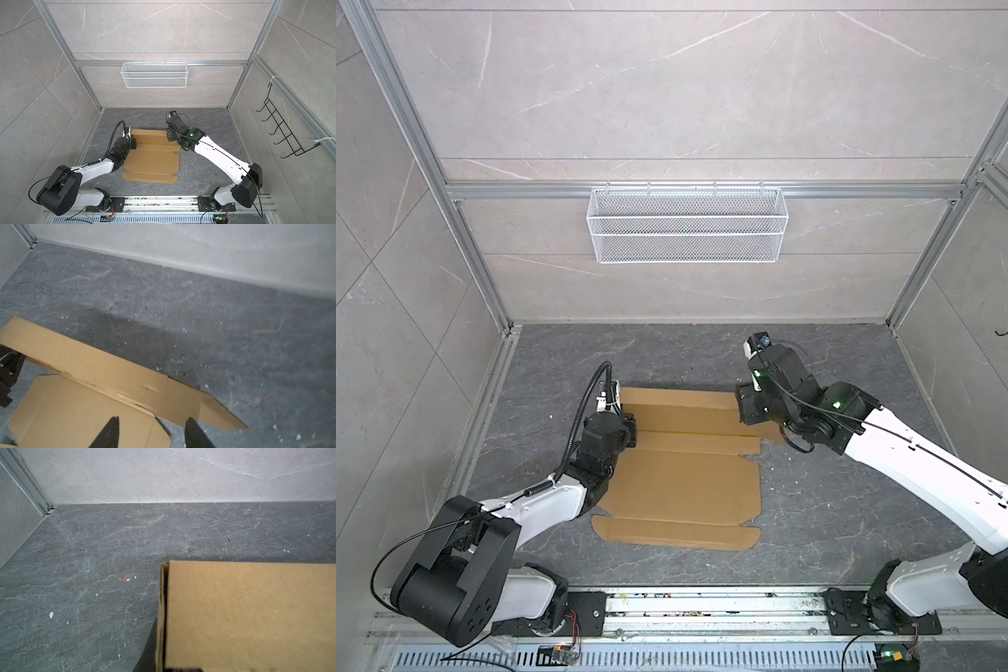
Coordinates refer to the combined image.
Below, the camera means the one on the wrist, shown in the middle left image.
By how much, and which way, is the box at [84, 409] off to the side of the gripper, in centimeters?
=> Left by 15.8 cm.
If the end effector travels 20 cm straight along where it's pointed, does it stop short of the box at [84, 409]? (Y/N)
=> N.
